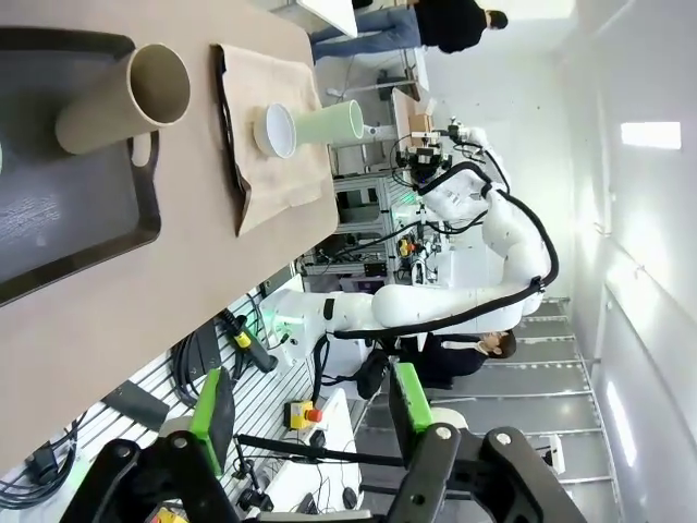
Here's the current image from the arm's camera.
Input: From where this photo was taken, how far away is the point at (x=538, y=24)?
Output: 3.50 m.
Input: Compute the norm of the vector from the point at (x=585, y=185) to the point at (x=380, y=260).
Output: 3.12 m.
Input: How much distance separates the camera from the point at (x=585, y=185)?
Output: 4.01 m.
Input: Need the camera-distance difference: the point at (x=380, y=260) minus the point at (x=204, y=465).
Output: 2.56 m.
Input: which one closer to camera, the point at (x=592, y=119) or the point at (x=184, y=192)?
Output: The point at (x=184, y=192).
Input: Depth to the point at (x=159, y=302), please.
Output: 0.52 m.
